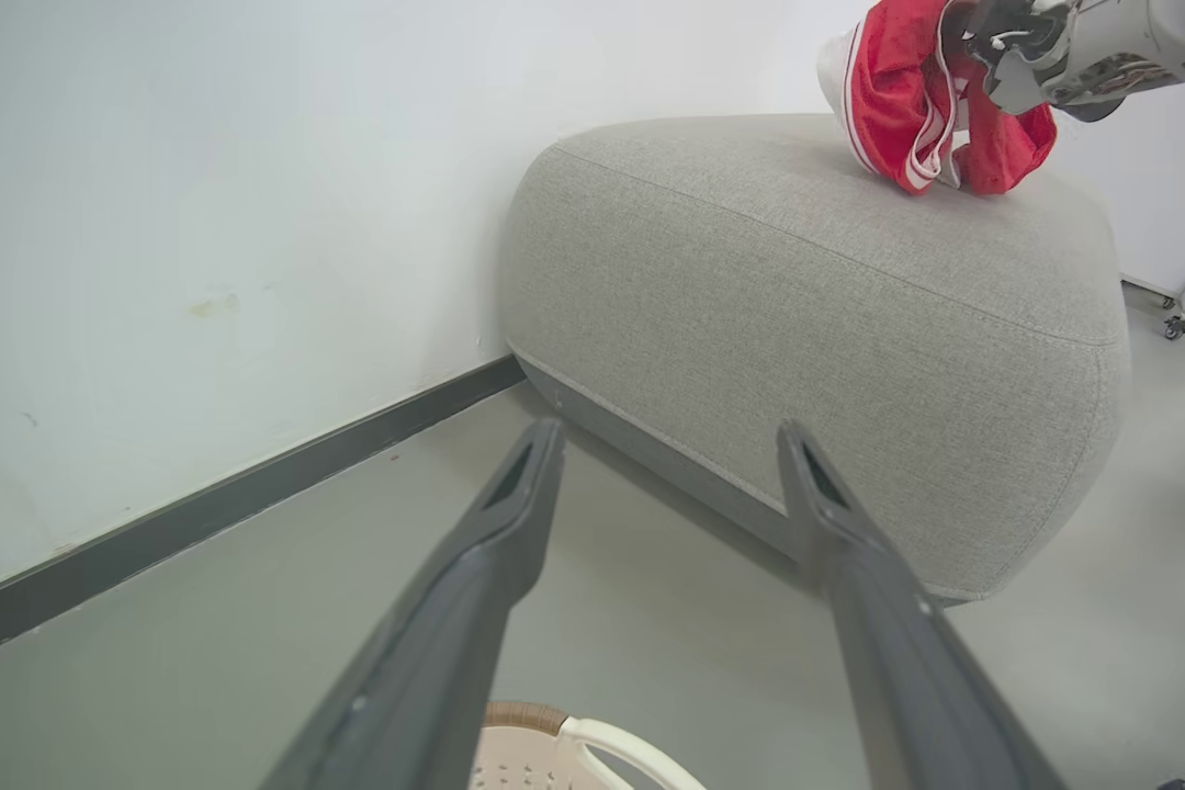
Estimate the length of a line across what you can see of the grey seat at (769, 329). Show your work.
Actual size ≈ 55.4 cm
Opposite edges: (497, 258), (1122, 421)
Apparent size = √((1122 - 497)² + (421 - 258)²) = 646 px
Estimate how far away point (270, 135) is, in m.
0.366
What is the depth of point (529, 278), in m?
0.529
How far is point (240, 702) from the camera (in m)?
0.365
